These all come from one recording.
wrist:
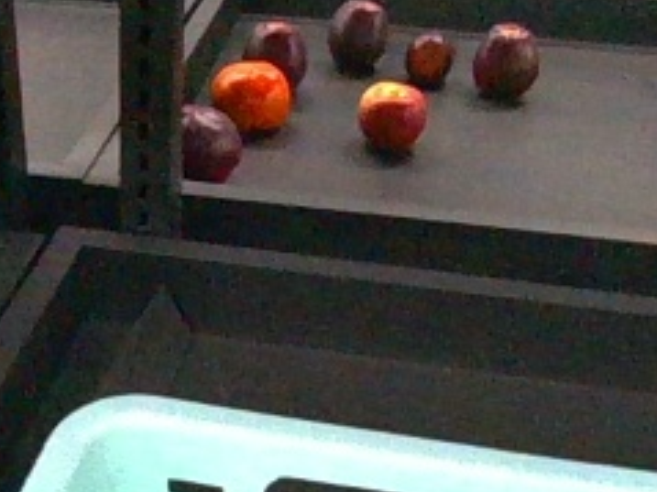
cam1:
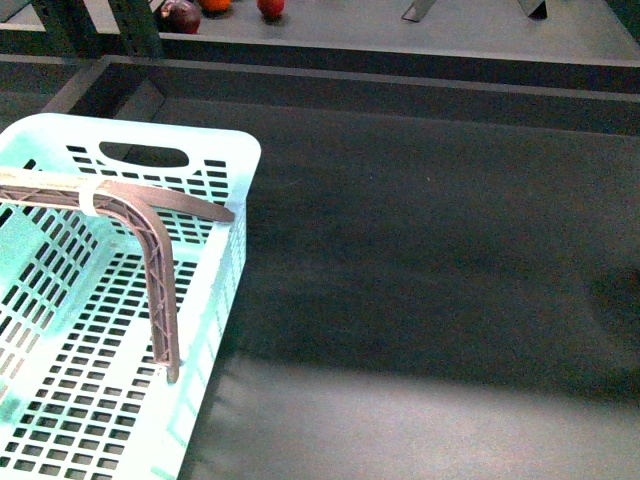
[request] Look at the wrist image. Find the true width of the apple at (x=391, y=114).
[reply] 0.073 metres.
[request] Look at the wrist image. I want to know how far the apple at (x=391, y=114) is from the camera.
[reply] 1.168 metres.
